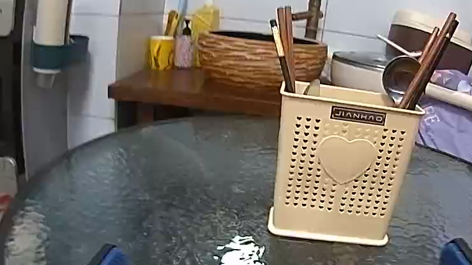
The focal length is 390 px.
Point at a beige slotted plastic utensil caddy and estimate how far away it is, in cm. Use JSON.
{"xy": [343, 144], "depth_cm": 37.7}
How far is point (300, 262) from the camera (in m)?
0.372
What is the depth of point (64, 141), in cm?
107.4
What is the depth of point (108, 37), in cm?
99.8
